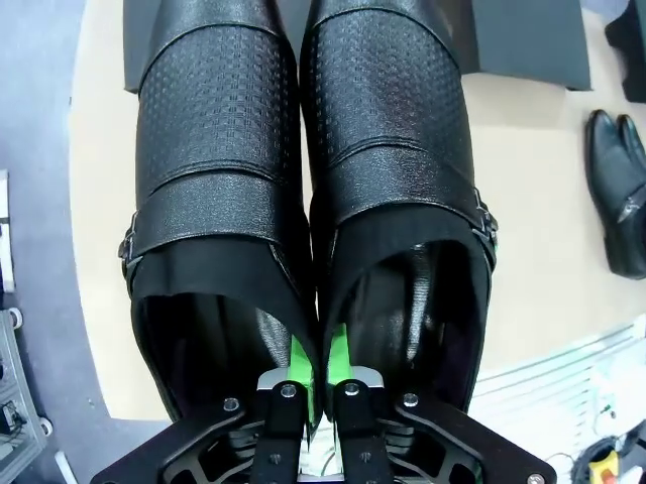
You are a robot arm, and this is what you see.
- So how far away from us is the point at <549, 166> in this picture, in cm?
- About 45.1 cm
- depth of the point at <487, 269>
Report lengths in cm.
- About 11.9 cm
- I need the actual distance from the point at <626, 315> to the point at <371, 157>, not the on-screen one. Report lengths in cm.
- About 64.9 cm
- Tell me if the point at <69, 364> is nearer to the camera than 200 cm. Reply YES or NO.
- YES
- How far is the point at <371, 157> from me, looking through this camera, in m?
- About 0.124 m
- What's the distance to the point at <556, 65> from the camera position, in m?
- About 0.378 m
